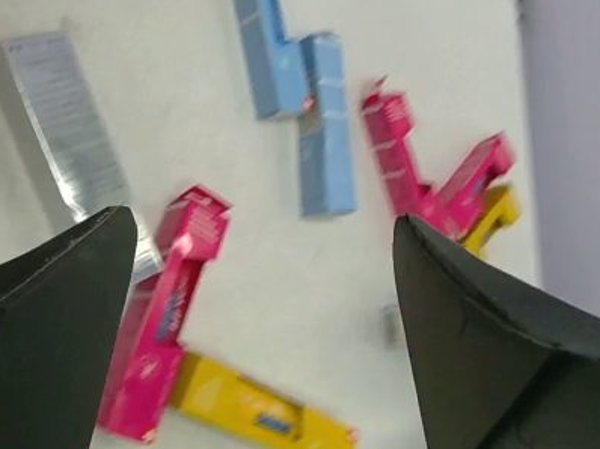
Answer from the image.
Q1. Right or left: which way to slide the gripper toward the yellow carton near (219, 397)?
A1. Looks like left.

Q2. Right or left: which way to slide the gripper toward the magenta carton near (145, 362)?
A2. Looks like left.

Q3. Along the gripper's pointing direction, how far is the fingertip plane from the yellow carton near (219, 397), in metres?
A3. 0.048 m from the fingertips.

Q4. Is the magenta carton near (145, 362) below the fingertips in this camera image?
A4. Yes.

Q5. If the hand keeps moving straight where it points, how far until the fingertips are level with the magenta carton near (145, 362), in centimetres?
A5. Around 5.4 cm to go.

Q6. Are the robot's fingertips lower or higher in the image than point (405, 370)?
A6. The robot's fingertips are higher in the image.

